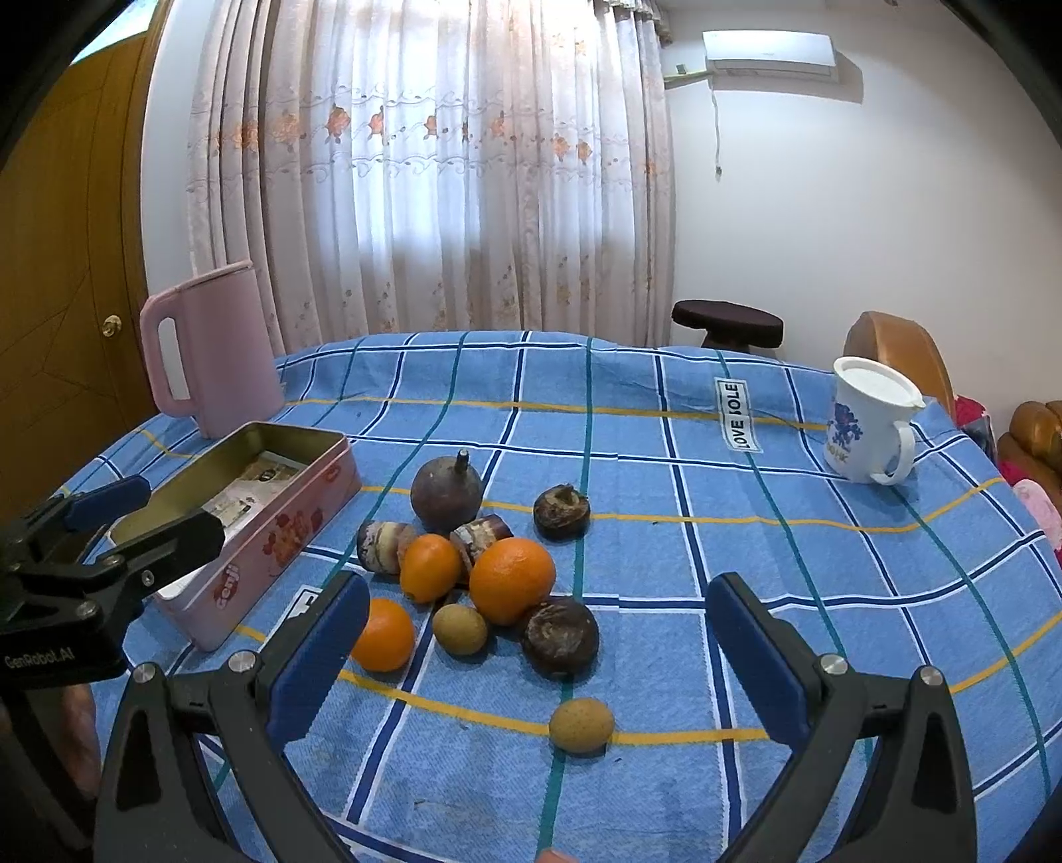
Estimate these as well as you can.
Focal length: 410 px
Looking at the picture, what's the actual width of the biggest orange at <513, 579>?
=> 4.6 cm wide.
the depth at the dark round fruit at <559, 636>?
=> Estimated at 17.7 cm.
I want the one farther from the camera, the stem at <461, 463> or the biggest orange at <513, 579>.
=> I think the stem.
